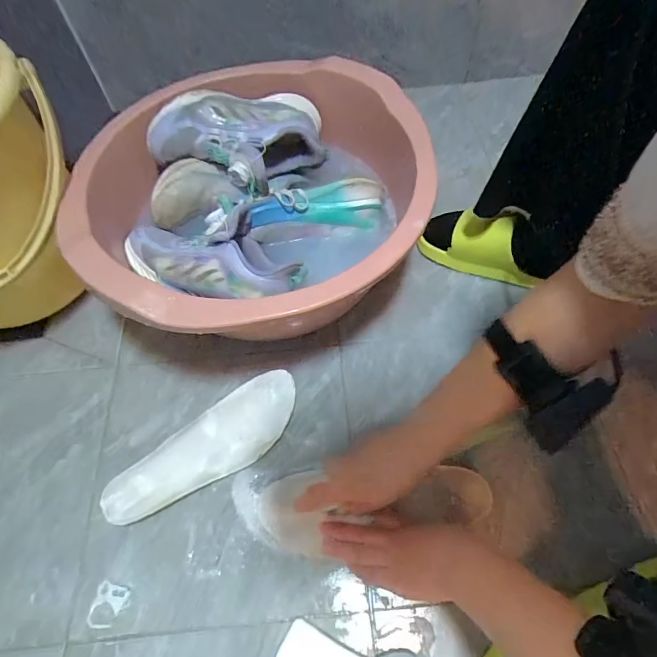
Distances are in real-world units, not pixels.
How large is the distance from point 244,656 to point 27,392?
405 mm

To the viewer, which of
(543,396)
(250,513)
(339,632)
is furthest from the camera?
(250,513)

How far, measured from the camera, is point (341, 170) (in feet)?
1.978

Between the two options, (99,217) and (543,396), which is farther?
(99,217)

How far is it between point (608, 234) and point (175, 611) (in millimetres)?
508

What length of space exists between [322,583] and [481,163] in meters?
0.692

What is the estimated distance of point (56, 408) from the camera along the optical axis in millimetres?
514

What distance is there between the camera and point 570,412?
33.9 centimetres

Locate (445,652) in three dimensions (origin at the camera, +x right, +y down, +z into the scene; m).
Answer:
(0.111, 0.307, 0.391)

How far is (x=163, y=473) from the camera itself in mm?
468

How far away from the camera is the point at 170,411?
51.8 cm

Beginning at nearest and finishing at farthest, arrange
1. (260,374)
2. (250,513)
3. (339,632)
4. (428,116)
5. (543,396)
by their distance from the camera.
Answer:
(543,396) → (339,632) → (250,513) → (260,374) → (428,116)

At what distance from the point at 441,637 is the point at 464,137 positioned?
0.751 meters

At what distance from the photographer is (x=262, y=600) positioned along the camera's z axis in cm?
42.2

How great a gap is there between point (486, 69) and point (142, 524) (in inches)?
41.44

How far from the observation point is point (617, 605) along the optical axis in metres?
0.257

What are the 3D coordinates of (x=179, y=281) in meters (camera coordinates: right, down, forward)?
(-0.180, -0.057, 0.499)

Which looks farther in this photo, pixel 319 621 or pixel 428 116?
pixel 428 116

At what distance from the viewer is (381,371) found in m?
0.540

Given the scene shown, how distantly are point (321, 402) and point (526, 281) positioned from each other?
0.339 metres

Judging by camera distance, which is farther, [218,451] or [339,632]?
[218,451]

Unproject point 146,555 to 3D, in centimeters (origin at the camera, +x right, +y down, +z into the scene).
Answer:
(-19.3, 24.1, 43.8)

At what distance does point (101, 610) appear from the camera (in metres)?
0.410
